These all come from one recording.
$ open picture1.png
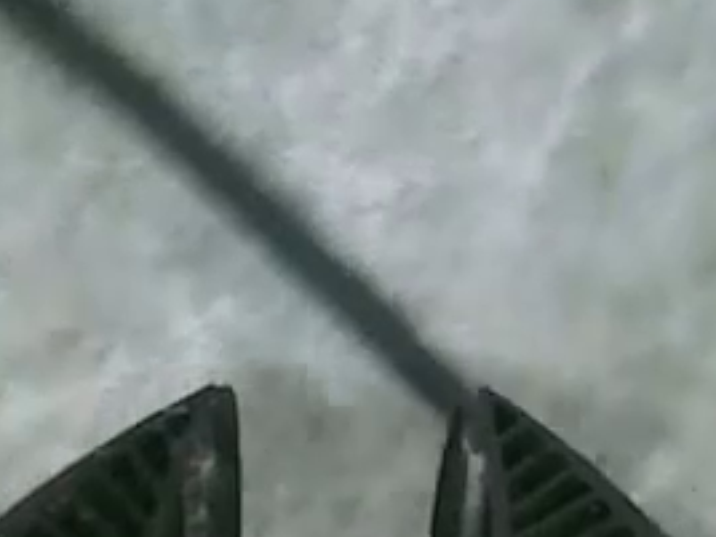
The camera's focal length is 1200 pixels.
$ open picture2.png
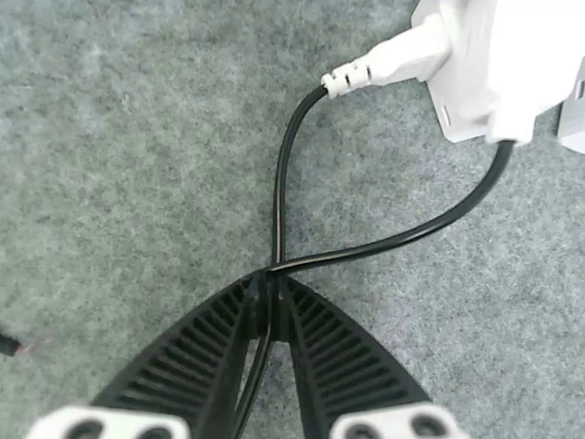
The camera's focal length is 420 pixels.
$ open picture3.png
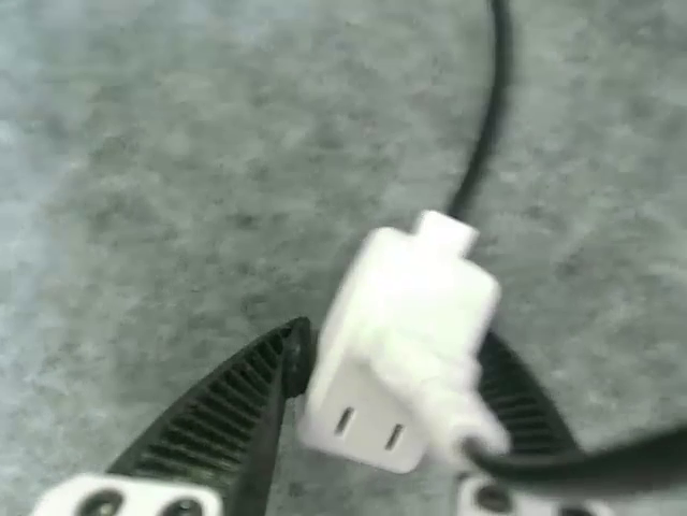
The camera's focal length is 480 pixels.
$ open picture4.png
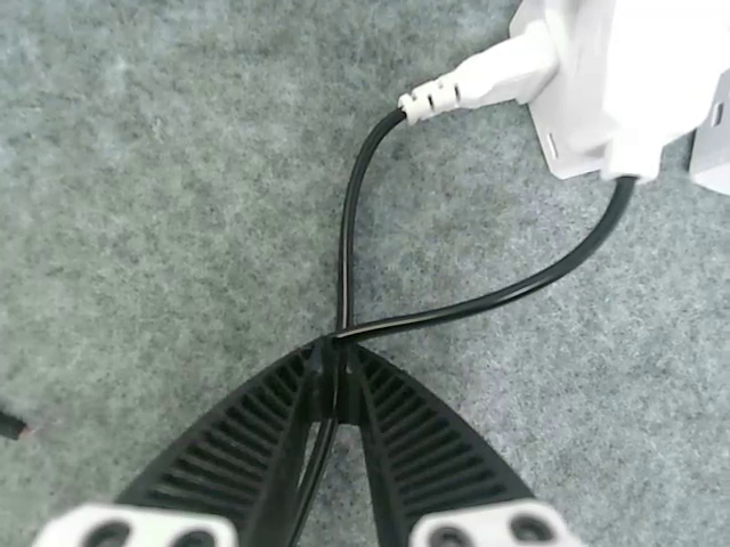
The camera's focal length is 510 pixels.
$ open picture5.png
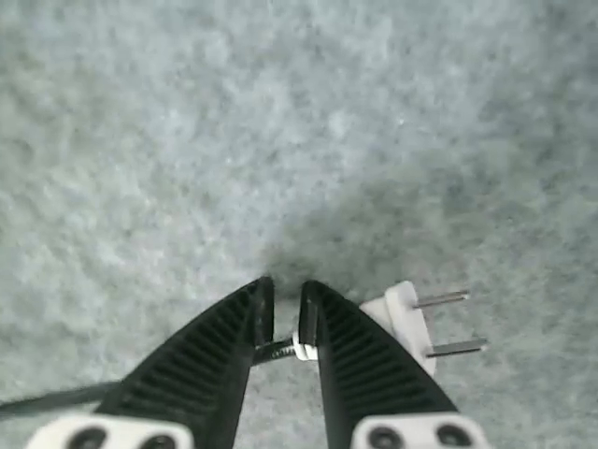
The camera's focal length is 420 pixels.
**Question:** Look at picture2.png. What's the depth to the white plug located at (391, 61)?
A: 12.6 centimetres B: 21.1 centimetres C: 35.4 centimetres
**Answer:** A

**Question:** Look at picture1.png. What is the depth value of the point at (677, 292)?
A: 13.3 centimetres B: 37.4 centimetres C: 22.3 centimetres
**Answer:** A

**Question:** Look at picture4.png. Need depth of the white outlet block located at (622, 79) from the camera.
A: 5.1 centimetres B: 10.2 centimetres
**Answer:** B

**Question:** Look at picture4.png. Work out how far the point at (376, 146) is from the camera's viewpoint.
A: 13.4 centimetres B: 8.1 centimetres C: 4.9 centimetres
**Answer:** A

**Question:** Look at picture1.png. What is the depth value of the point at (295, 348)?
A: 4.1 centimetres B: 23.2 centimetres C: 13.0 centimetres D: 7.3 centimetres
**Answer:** C

